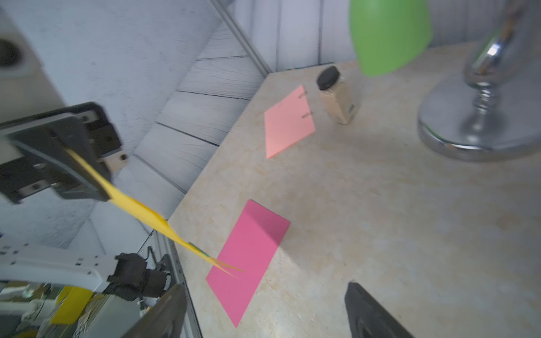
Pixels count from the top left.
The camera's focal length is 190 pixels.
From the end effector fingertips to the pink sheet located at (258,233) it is 32.6 centimetres.
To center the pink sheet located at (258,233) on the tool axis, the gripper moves 2.2 centimetres to the left and 19.5 centimetres down.
